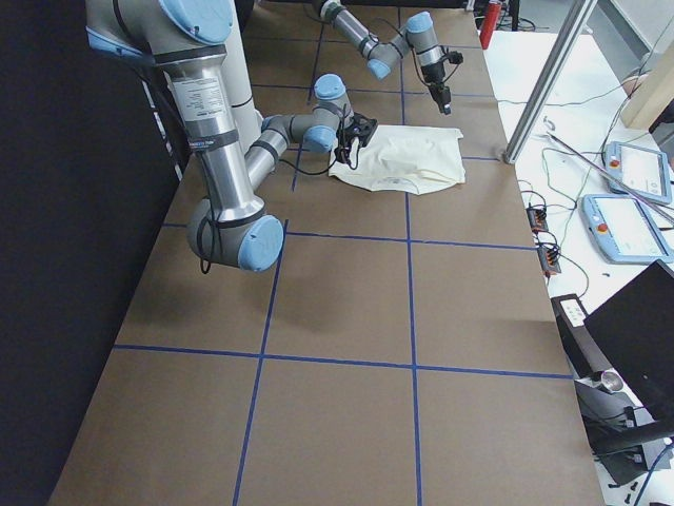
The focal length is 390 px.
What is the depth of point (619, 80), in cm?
191.5
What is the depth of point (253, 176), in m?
0.965
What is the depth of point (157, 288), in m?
1.131
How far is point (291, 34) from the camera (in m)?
1.971
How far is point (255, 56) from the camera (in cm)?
185.4
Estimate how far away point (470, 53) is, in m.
1.882
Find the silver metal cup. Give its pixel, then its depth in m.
(611, 381), 1.062 m
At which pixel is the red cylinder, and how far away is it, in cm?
(492, 16), 196.3 cm
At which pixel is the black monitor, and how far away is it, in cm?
(635, 326), 86.1 cm
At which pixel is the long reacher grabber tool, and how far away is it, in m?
(646, 200), 1.423 m
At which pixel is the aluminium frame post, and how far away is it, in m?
(565, 45), 1.073 m
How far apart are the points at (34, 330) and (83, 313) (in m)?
0.161
